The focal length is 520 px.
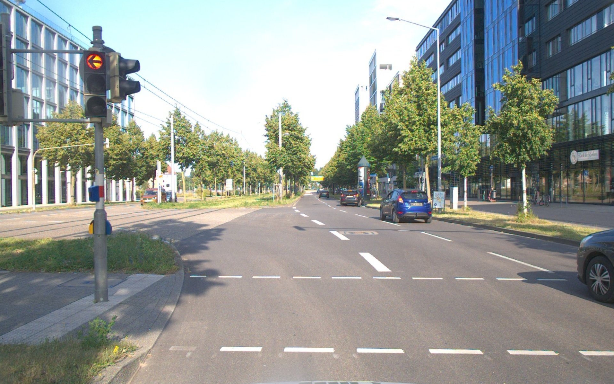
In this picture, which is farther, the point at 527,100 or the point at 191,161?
the point at 191,161

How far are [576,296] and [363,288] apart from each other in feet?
10.0

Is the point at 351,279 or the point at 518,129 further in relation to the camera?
the point at 518,129

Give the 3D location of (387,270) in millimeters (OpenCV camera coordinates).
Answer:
(1510, 1403, 9716)

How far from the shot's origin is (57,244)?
1312cm

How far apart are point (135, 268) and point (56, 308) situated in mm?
2816

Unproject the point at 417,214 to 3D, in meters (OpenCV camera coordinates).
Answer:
(4.63, 0.91, 21.75)

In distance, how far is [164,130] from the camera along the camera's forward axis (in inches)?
2325

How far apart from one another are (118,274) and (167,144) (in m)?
49.4

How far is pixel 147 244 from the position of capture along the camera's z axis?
11.1 meters

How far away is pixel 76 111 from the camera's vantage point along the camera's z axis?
5878 cm

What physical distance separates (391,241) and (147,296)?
899 centimetres

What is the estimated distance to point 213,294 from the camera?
24.6 feet

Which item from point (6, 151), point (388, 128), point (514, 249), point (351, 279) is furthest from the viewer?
point (6, 151)

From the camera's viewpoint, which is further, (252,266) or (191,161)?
(191,161)

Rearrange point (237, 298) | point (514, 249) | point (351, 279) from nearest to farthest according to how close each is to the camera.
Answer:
point (237, 298), point (351, 279), point (514, 249)

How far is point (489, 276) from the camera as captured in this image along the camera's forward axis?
8.96m

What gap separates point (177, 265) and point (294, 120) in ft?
163

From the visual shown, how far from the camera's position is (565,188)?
148 feet

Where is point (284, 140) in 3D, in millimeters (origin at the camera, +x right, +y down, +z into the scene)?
(-2507, -5464, 57559)

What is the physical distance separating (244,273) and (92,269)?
2692mm

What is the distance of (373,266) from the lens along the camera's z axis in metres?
10.1

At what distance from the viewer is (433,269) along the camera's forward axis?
9.76m
